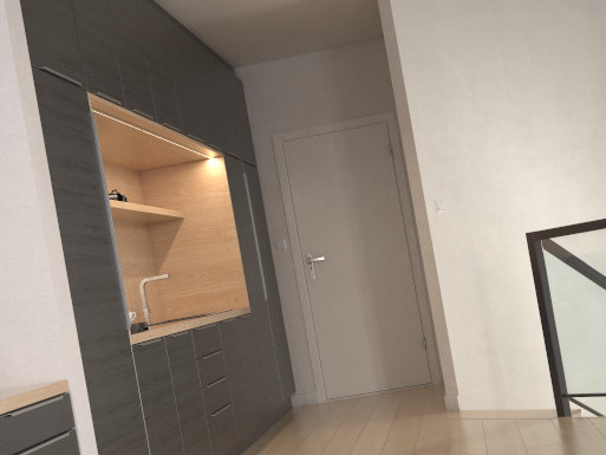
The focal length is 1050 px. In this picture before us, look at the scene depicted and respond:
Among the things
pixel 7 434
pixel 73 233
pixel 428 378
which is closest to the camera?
pixel 7 434

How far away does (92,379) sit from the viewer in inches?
154

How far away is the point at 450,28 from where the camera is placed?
6.84 meters

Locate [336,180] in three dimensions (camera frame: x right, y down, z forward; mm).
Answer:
(258, -366, 8176)

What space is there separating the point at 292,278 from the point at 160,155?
6.65 ft

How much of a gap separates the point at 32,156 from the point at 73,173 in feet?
1.31

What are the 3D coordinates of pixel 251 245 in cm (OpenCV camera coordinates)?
(-37, 13, 743)

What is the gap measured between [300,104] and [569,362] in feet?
11.5

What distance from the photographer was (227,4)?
21.2 feet

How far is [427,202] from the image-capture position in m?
6.49

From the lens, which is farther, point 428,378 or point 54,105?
point 428,378

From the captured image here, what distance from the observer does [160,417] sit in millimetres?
4623

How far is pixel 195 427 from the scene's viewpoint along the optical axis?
5156 mm

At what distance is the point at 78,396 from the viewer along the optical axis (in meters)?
3.73

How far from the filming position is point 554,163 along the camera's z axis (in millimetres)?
7260

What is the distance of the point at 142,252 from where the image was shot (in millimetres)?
6863

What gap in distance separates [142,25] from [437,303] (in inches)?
96.3

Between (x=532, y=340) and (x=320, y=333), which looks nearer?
(x=532, y=340)

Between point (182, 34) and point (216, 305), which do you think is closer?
point (182, 34)

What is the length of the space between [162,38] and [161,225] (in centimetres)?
155

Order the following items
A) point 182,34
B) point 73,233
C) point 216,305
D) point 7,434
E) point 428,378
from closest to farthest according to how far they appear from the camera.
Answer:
point 7,434, point 73,233, point 182,34, point 216,305, point 428,378

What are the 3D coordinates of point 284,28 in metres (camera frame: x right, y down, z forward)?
(-0.13, -1.37, 7.33)

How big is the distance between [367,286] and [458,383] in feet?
5.96
